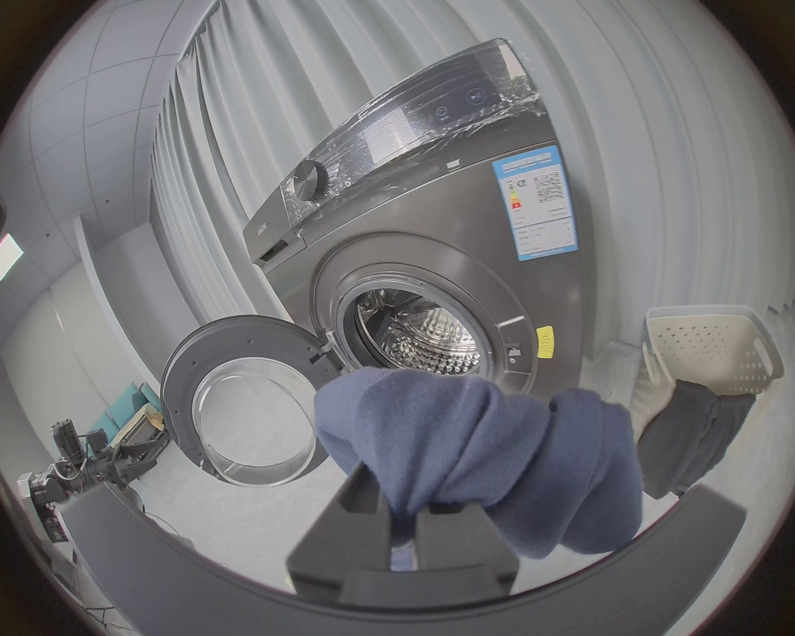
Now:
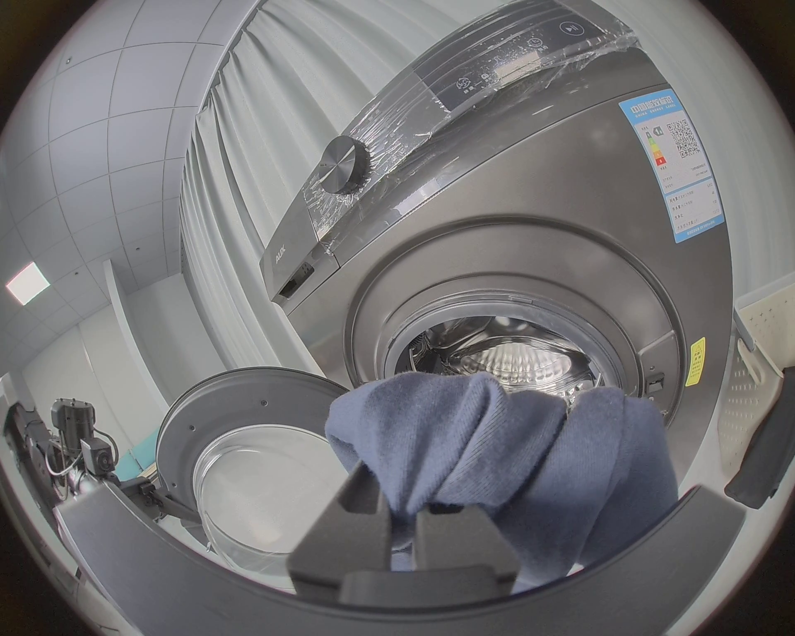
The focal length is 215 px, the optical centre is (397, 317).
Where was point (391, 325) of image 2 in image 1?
[340, 288]
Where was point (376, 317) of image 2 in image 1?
[331, 282]
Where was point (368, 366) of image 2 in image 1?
[326, 316]
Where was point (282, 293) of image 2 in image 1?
[262, 258]
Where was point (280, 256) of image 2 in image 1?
[261, 231]
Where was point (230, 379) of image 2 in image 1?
[222, 324]
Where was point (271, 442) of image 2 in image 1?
[255, 370]
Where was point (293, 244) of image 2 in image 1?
[273, 225]
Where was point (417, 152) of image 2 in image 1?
[356, 184]
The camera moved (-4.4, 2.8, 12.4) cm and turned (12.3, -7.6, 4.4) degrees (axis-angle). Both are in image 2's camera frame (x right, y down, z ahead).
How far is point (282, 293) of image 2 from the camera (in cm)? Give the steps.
Match in image 1: (262, 258)
Lens distortion: too large to triangulate
Depth ≈ 35.1 cm
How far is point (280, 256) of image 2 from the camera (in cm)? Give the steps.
Match in image 1: (261, 231)
Lens distortion: too large to triangulate
Depth ≈ 31.0 cm
